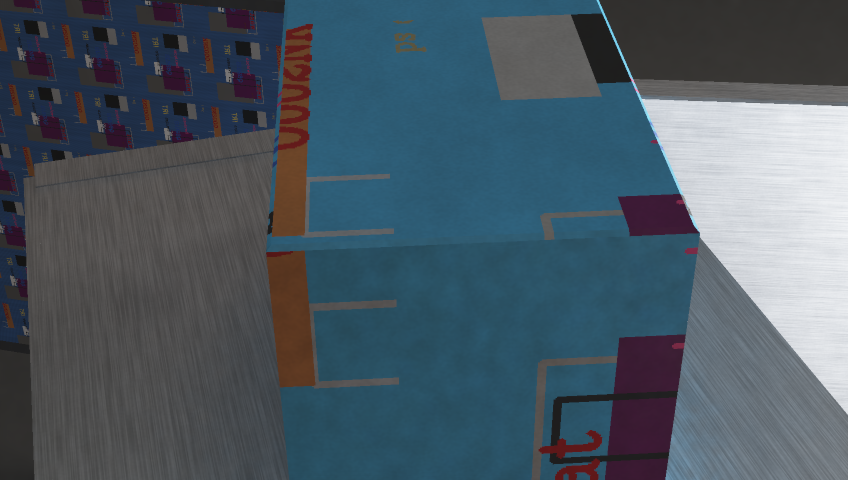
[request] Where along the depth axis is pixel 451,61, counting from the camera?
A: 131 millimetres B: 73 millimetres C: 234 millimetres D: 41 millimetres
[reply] C
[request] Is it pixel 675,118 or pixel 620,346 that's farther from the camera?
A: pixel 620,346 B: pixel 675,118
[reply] B
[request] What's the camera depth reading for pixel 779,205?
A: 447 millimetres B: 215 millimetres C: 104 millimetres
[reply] A
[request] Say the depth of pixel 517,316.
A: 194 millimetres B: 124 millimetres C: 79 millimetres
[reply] A
